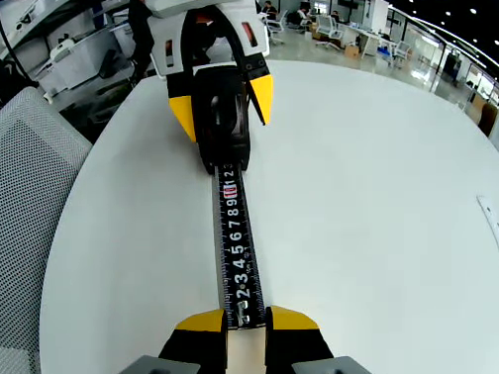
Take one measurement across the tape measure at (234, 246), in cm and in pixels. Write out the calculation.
Physical size ~ 2.4 cm
Edge pixels: (216, 249), (253, 243)
Apparent size = sqrt((253 - 216)**2 + (249 - 243)**2) = 37 px
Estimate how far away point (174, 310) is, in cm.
12.6
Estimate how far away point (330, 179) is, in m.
0.186
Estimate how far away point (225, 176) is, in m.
0.175
